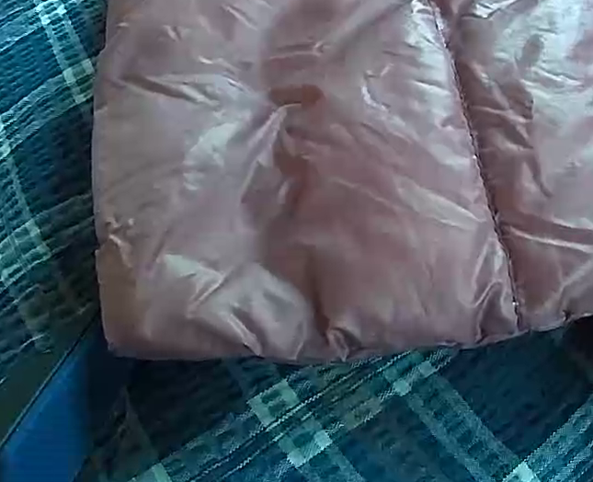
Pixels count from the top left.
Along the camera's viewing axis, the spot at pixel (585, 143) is 12 cm out.
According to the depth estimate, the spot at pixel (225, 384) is 13 cm from the camera.
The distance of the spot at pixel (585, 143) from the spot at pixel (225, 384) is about 10 cm.
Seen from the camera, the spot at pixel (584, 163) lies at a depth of 11 cm.
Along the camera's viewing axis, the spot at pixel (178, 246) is 11 cm out.
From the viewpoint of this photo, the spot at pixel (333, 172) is 12 cm away.
